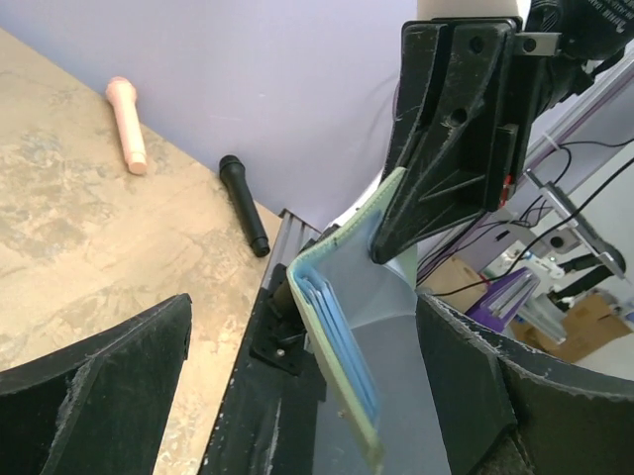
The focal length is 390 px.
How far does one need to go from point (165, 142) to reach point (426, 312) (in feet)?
2.266

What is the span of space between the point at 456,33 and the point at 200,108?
24.02 inches

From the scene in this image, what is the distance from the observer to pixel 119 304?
1.314 ft

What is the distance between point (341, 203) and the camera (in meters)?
0.790

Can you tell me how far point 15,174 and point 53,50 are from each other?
358 mm

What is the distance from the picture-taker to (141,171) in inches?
22.72

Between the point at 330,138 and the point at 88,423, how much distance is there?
27.08 inches

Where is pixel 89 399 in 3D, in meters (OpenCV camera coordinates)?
(-0.050, 0.034, 0.082)

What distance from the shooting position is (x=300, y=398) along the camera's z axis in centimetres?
45.4

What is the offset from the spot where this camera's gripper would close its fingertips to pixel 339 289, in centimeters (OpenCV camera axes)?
(1.6, -0.1, 3.8)

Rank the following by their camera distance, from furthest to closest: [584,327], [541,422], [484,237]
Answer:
[584,327], [484,237], [541,422]

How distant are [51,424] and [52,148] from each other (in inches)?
21.74

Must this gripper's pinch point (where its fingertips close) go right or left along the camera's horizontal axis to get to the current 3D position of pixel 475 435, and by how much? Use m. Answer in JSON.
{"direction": "right", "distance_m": 0.045}

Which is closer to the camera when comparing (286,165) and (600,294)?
(286,165)

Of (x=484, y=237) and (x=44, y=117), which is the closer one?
(x=44, y=117)

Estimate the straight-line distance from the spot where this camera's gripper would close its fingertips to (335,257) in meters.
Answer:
0.034

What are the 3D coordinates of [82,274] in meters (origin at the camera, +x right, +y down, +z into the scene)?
(-0.250, 0.035, 0.398)

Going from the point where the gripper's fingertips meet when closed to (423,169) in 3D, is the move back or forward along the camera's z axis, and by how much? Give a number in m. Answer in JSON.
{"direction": "forward", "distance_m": 0.043}

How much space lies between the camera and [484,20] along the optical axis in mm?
187

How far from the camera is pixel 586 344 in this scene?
253.2cm

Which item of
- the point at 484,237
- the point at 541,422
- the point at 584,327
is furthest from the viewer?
the point at 584,327

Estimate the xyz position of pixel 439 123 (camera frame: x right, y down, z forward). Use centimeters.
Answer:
(5.8, -5.9, 19.2)

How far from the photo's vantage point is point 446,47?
0.638 ft

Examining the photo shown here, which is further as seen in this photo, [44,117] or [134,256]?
[44,117]

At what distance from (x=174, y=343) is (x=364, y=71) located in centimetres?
64.1

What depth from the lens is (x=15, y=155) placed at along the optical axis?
0.456 metres

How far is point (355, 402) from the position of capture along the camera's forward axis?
0.439 feet
